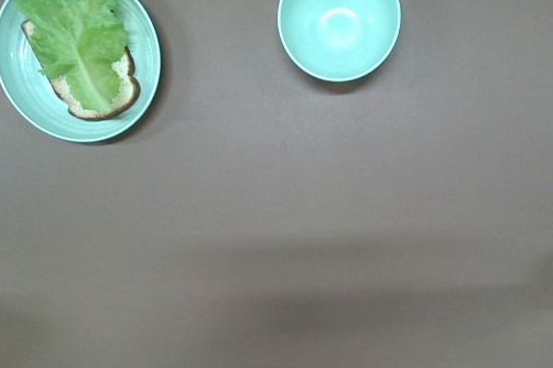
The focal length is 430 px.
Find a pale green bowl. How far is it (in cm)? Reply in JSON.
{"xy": [338, 7], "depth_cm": 50.1}
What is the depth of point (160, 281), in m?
0.571
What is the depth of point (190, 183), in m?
0.549
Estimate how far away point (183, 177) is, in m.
0.548
